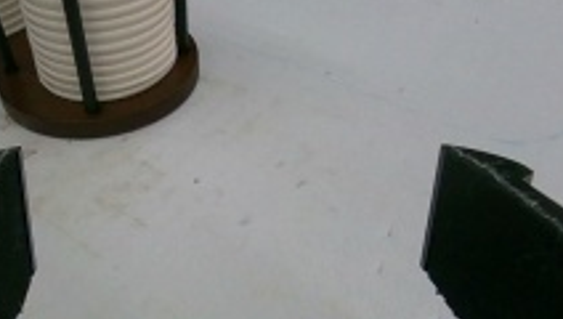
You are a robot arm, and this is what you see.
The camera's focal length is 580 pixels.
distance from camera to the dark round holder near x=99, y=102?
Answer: 269 mm
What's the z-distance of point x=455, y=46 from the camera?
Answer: 340 mm
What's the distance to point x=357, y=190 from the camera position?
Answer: 248 mm
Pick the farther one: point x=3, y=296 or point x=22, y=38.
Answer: point x=22, y=38
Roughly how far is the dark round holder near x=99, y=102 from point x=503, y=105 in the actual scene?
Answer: 192 mm
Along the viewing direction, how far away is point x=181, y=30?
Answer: 296 mm
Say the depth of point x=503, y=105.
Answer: 298 mm
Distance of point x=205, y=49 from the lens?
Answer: 332 mm
